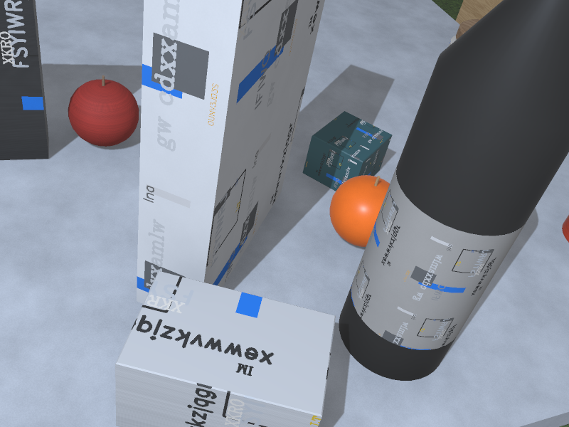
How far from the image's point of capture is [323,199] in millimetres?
599

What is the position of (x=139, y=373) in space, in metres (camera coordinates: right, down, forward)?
(-0.083, 0.092, 0.344)

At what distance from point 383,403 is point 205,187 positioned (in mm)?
207

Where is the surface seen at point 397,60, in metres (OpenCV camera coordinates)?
(0.163, -0.220, 0.865)

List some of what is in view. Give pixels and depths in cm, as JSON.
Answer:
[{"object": "box", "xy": [346, 151], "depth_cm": 58.3}]

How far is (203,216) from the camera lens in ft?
1.262

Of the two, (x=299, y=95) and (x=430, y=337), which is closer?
(x=430, y=337)

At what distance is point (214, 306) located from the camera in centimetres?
38.4

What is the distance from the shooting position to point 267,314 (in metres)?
0.387

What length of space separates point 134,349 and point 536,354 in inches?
13.15

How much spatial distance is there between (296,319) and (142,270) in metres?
0.126

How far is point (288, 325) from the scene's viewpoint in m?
0.383

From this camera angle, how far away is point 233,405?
1.143 feet

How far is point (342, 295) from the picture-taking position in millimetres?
508

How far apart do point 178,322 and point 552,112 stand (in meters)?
0.242

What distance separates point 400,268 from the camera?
0.391 metres

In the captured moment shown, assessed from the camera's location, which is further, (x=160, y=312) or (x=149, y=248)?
(x=149, y=248)

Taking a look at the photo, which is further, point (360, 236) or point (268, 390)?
point (360, 236)
